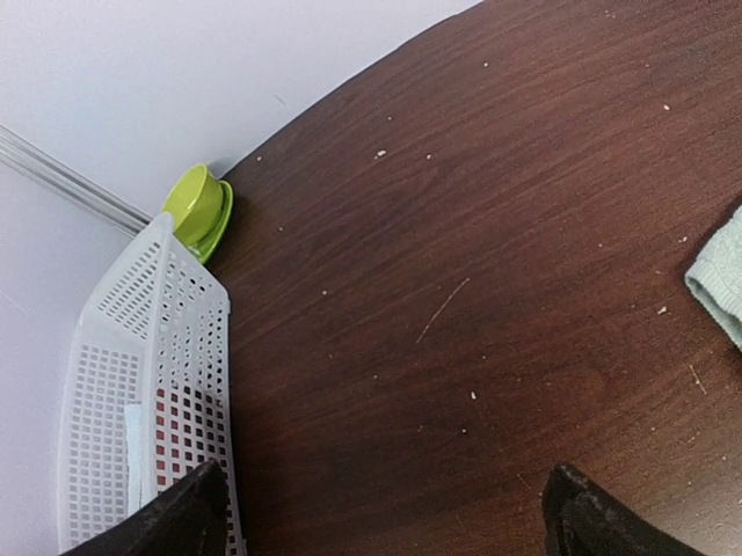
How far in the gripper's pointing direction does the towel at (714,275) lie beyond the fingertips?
3.3in from the fingertips.
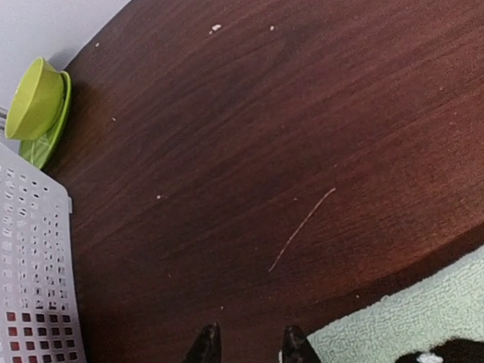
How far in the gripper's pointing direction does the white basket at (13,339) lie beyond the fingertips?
1.0in from the fingertips.
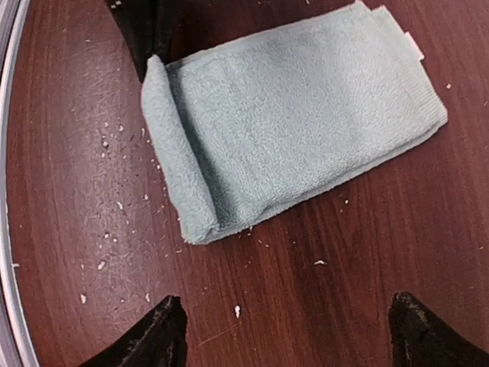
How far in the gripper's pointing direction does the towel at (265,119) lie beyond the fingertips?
5.2in from the fingertips.
